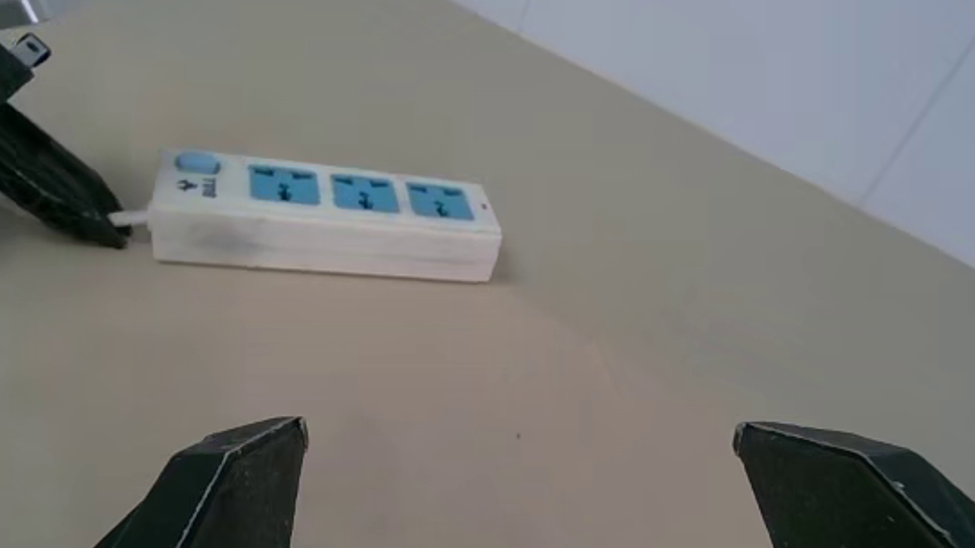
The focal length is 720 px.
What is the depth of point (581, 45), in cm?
67.8
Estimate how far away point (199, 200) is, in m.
0.326
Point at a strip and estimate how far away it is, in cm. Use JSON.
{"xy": [323, 217], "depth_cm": 34.4}
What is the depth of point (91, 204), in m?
0.321
